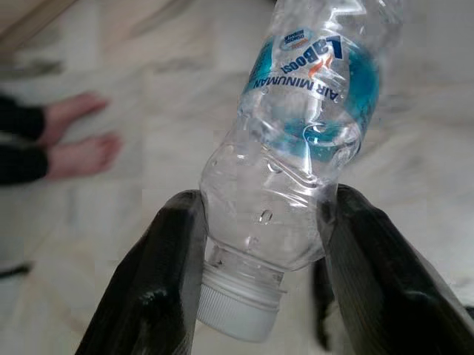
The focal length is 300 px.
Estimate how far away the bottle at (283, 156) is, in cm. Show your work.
Real size ≈ 4.1 cm
Endpoints: (226, 137), (337, 175)
Apparent size = √((337 - 226)² + (175 - 137)²) = 117 px
Depth = focal length · real size / apparent size = 300 · 4.1 / 117 = 10.5 cm
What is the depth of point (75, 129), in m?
0.84
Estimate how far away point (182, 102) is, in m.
0.81
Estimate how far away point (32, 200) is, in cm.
84.4
